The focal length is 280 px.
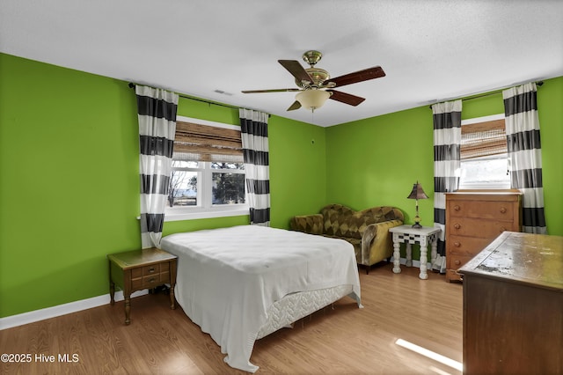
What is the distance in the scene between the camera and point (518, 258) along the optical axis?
5.21ft

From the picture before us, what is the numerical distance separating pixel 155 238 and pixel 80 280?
80 cm

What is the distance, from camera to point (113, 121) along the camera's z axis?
10.3 ft

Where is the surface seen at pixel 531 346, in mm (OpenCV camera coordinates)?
(1092, 693, 1215)

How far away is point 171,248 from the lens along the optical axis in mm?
3062

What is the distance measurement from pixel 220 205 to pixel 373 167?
272 cm

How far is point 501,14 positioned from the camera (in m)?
1.98

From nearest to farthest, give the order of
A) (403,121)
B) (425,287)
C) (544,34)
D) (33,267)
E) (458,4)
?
1. (458,4)
2. (544,34)
3. (33,267)
4. (425,287)
5. (403,121)

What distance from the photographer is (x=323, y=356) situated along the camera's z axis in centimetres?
210

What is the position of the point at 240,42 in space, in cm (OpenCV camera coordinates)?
(-34, -122, 234)

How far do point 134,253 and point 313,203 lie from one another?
3260mm

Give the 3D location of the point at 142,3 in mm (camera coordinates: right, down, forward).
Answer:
(-921, -1218, 1841)

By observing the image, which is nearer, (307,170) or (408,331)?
(408,331)

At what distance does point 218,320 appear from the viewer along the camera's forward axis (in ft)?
7.21

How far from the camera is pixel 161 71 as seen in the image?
2.92 meters

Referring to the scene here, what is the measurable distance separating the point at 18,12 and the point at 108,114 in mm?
1230

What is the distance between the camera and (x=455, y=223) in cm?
360

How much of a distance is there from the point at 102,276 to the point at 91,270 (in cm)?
13

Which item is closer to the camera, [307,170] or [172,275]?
[172,275]

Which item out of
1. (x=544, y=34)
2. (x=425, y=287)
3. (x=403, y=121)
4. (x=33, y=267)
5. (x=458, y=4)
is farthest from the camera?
(x=403, y=121)

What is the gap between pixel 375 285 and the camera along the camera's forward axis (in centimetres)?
359

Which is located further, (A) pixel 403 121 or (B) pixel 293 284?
(A) pixel 403 121

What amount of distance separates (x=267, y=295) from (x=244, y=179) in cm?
249
